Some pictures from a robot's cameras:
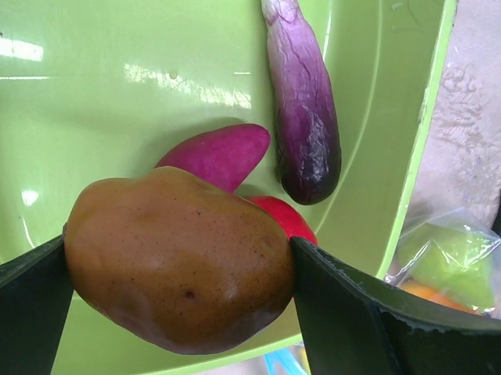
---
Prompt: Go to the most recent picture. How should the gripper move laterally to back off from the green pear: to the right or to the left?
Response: Left

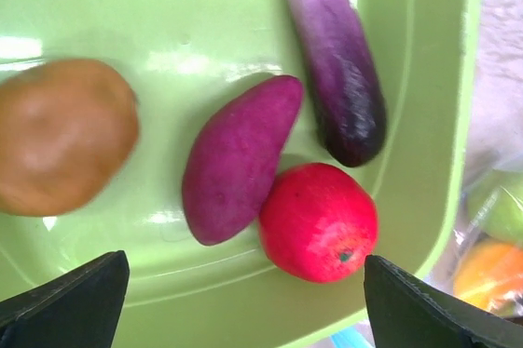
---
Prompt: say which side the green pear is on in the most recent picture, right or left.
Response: Right

